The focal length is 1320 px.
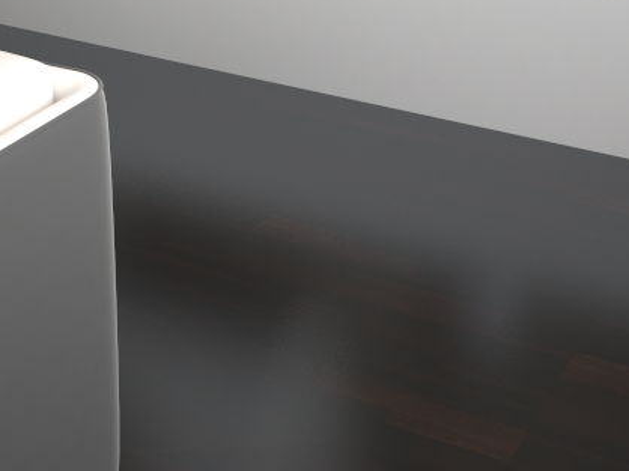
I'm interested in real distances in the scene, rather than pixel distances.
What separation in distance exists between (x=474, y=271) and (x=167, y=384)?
25.4 inches

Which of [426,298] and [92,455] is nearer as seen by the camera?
[92,455]

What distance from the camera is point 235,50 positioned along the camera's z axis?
3.42 m

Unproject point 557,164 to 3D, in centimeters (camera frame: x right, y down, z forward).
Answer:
(55, -15, 300)

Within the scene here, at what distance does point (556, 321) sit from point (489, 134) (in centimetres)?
80

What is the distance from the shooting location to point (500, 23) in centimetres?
303

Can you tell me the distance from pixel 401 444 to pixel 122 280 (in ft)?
2.25

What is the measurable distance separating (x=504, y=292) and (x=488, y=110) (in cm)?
74

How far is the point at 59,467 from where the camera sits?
1775 millimetres

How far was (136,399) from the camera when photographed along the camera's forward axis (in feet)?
7.37

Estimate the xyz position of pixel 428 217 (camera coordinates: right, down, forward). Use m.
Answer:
(0.23, -0.04, 2.78)

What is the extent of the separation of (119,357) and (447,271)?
64 cm

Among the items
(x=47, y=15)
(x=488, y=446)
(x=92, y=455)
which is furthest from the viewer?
(x=47, y=15)

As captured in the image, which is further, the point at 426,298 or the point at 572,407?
the point at 426,298

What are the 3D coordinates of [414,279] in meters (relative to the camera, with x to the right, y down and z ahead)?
(0.19, 0.08, 2.57)

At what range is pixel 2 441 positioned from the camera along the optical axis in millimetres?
1643

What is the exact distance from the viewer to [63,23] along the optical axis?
366cm

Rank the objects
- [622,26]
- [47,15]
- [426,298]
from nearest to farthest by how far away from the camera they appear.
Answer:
[426,298] → [622,26] → [47,15]

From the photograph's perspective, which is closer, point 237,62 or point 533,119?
point 533,119

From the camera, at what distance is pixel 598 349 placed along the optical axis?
92.9 inches

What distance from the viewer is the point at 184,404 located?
2236 mm

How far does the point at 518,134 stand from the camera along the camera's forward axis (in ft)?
10.3

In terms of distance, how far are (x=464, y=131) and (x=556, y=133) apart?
219mm
